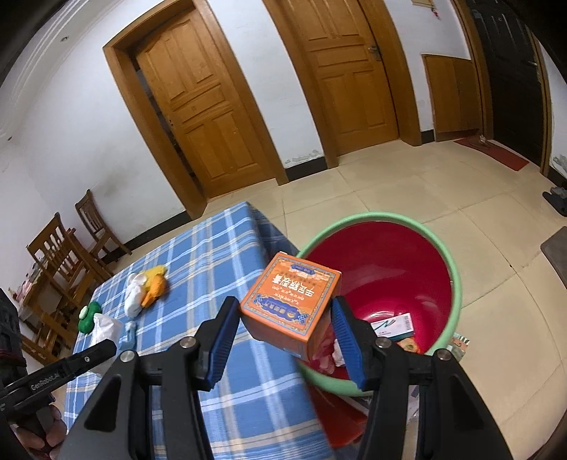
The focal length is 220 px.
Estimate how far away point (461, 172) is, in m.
1.114
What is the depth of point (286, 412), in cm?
14.4
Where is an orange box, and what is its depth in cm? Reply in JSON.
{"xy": [291, 301], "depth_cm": 11.4}
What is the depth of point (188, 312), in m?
0.276
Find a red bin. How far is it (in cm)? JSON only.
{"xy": [390, 269], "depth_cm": 35.3}
